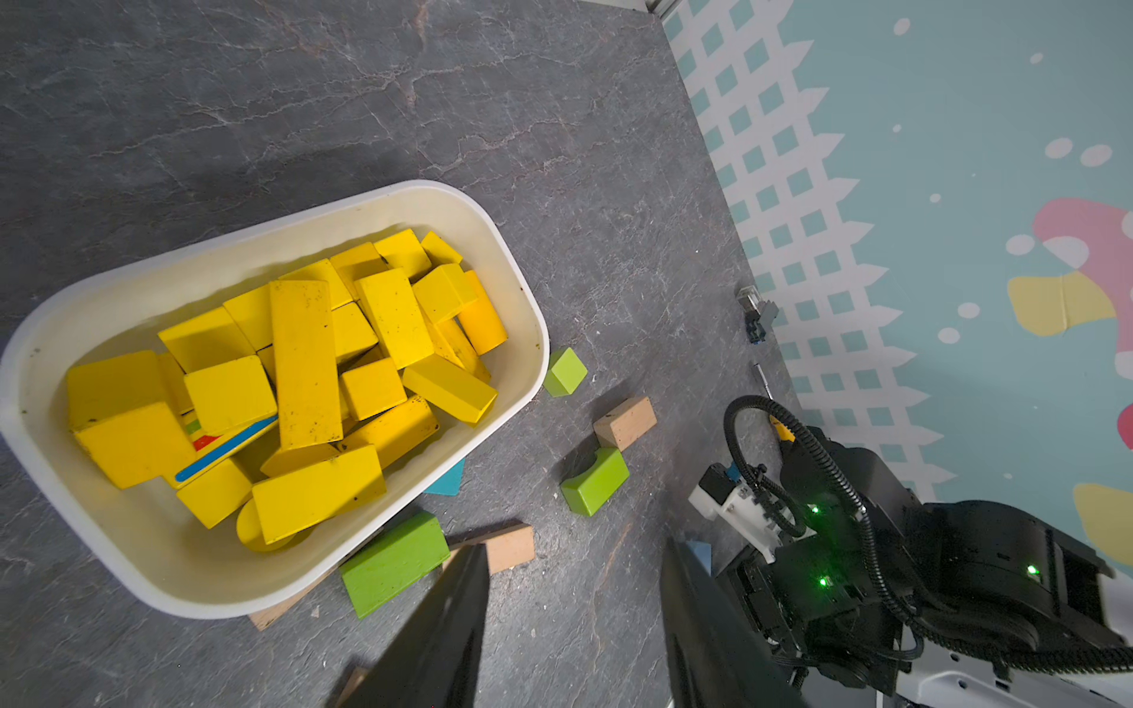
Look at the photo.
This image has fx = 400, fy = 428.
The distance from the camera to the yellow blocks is 22.9 cm.
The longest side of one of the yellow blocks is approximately 9.1 cm.
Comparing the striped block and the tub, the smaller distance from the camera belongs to the tub.
